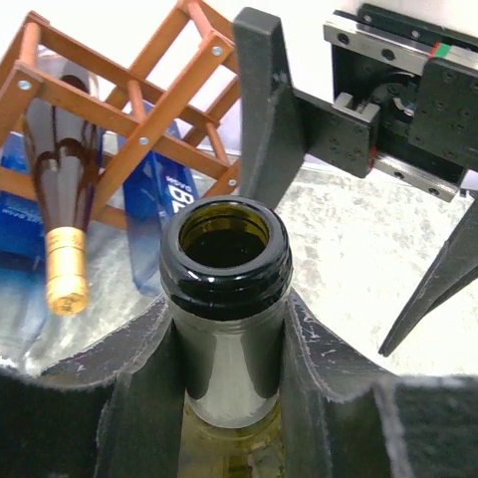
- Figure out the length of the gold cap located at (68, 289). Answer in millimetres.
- 68mm
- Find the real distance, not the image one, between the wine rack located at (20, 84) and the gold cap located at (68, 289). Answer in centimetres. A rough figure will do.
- 17cm
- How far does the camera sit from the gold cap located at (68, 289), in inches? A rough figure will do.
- 12in
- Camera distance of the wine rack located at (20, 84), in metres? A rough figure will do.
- 0.33m
